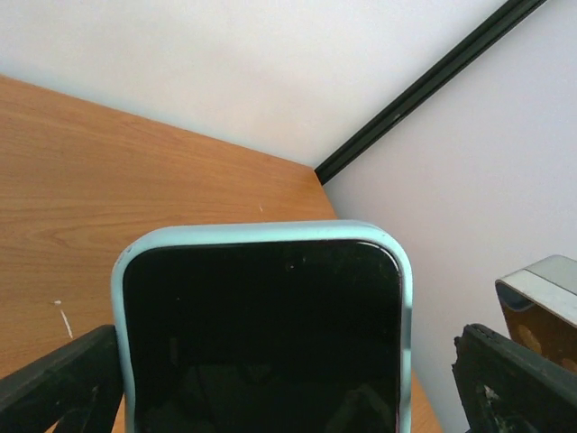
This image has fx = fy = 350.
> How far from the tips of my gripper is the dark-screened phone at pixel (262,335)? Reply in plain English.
Straight-line range from the fingertips to the dark-screened phone at pixel (262,335): 0.4 inches.
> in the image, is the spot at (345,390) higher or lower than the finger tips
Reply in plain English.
In the image, the spot at (345,390) appears lower than the finger tips.
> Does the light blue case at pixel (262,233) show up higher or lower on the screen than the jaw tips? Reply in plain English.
The light blue case at pixel (262,233) is higher in the frame.
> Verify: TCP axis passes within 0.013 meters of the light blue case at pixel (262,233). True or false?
False
